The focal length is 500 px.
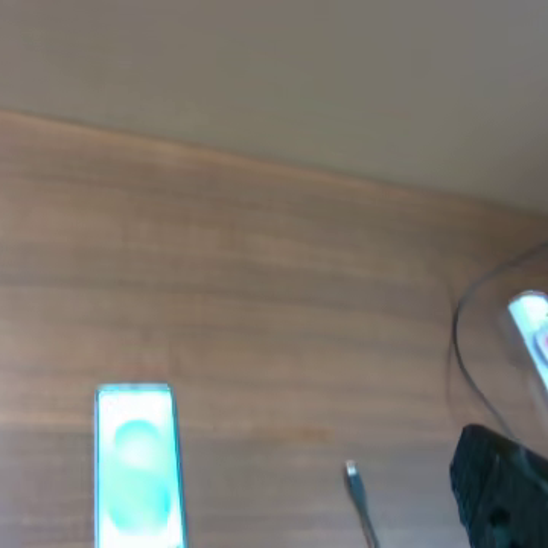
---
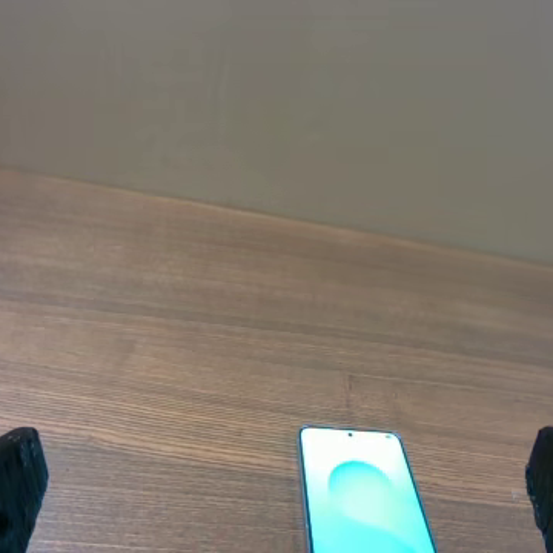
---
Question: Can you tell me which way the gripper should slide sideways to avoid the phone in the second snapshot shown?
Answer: Left.

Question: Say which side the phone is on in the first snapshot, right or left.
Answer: Left.

